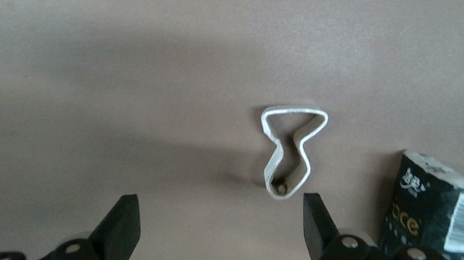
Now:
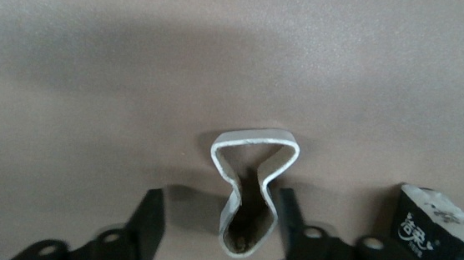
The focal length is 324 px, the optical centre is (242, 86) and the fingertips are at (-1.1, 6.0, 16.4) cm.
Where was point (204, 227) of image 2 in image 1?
[252, 177]
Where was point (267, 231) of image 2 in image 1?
[302, 179]
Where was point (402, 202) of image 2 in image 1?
[404, 162]
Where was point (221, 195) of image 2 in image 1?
[266, 152]
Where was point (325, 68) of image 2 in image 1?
[346, 59]
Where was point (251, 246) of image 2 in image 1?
[289, 190]
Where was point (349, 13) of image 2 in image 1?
[365, 18]
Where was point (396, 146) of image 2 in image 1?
[400, 119]
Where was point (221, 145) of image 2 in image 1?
[270, 113]
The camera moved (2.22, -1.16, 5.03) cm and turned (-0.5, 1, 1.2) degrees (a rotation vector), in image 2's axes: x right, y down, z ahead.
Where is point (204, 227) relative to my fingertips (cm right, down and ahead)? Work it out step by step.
In image 1: (252, 177)
Lens distortion: small
Without the rotation = (252, 177) rotated by (0.5, -1, -1.2) degrees = (248, 174)
Shift in y = 174 - 227 = -53 px
Pixels from centre = 174 - 86 = 88 px
Depth = (focal length · move down - pixels from centre · move ahead) / shift = (324 · (-1.16) - 88 · 5.03) / (-53) = (-375.84 - 442.64) / (-53) = -818.48 / (-53) = 15.4 cm
Right of the camera = (x - centre x) · depth / focal length = (204 - 242) · 15.4 / 324 = -1.8 cm
Down from the camera = (y - centre y) · depth / focal length = (227 - 86) · 15.4 / 324 = 6.7 cm
From the fingertips = (right, down, depth) - fingertips = (-1.8, 6.7, 15.4) - (-1.1, 6.0, 16.4) = (-0.7, 0.7, -1.0) cm
Between the fingers? yes
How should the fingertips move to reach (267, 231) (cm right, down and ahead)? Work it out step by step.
In image 1: (302, 179)
Lens distortion: small
Without the rotation = (302, 179) rotated by (0.5, -1, -1.2) degrees = (298, 174)
Shift in y = 174 - 231 = -57 px
Pixels from centre = 174 - 86 = 88 px
Depth = (focal length · move down - pixels from centre · move ahead) / shift = (324 · (-1.16) - 88 · 5.03) / (-57) = (-375.84 - 442.64) / (-57) = -818.48 / (-57) = 14.4 cm
Right of the camera = (x - centre x) · depth / focal length = (267 - 242) · 14.4 / 324 = 1.1 cm
Down from the camera = (y - centre y) · depth / focal length = (231 - 86) · 14.4 / 324 = 6.4 cm
From the fingertips = (right, down, depth) - fingertips = (1.1, 6.4, 14.4) - (-1.1, 6.0, 16.4) = (2.2, 0.4, -2.0) cm
Between the fingers? maybe
